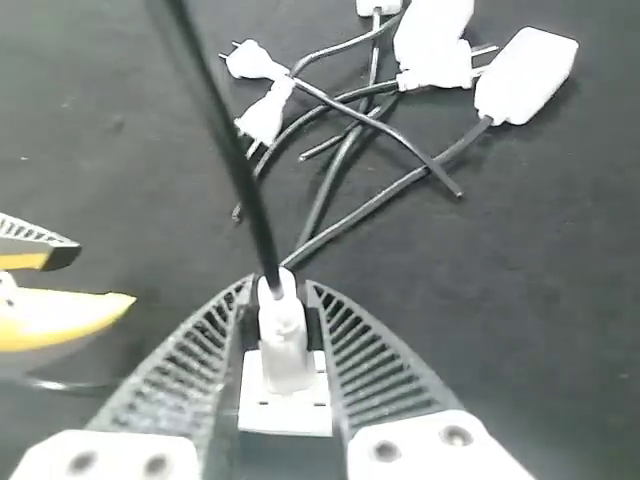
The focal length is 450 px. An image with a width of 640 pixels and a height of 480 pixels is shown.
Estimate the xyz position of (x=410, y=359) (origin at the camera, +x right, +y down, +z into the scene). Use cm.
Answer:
(2.0, 2.7, 9.5)

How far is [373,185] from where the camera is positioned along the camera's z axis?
230mm

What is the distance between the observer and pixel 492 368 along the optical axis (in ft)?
0.579

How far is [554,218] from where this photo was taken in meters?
0.202

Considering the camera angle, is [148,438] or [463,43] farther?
[463,43]

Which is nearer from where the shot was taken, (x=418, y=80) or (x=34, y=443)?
(x=34, y=443)

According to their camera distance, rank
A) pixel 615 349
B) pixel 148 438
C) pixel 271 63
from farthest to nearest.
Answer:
pixel 271 63 → pixel 615 349 → pixel 148 438

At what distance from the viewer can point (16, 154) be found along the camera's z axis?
0.980 ft

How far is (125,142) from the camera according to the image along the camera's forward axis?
0.926ft

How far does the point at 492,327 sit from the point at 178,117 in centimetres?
21.6

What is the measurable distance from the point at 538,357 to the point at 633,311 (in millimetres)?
42

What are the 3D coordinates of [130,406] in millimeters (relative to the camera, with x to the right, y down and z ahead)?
(-34, 32, 84)

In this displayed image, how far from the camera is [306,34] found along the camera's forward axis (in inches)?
11.84

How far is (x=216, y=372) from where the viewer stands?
0.307 ft

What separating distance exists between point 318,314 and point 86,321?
107mm

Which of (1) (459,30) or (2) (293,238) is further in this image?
(1) (459,30)

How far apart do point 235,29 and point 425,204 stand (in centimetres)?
19.6

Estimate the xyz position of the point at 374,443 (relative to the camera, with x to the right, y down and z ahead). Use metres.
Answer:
(0.010, 0.035, 0.076)

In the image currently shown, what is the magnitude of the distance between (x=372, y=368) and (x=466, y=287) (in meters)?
0.112

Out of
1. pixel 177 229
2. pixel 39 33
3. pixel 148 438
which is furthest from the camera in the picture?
pixel 39 33

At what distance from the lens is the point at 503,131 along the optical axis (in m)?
0.231

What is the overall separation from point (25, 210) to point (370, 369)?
0.842 feet

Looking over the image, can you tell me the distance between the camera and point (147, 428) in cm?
8.1
